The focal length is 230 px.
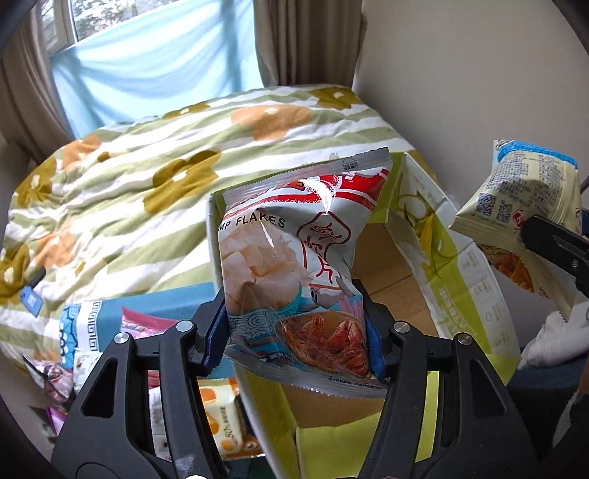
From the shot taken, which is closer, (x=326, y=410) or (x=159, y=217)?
(x=326, y=410)

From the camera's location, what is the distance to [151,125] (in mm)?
763

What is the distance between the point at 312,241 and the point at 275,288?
24mm

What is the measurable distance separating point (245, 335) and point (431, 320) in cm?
26.3

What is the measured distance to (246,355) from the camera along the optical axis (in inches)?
3.32

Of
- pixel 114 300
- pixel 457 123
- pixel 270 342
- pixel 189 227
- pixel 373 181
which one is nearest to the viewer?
pixel 270 342

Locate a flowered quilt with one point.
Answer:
(147, 177)

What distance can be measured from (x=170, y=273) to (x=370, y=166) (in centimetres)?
48.6

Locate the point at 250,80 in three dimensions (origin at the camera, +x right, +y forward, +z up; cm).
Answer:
(-25.1, 108.5, 83.1)

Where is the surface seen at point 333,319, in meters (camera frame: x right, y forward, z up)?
(0.015, 0.081, -0.036)

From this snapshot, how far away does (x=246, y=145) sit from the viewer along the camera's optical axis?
2.260 ft

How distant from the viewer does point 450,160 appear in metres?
0.662

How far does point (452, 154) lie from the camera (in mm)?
641

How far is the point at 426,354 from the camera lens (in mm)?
56

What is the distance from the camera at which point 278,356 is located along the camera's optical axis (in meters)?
0.081

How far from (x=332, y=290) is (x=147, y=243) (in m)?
0.566

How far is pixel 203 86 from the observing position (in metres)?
1.001

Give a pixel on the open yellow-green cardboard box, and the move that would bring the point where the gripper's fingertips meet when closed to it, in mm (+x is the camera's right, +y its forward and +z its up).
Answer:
[460,265], offset (175, 60, -7)

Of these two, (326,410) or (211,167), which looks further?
(211,167)

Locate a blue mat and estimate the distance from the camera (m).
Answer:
[147,306], 0.265 m
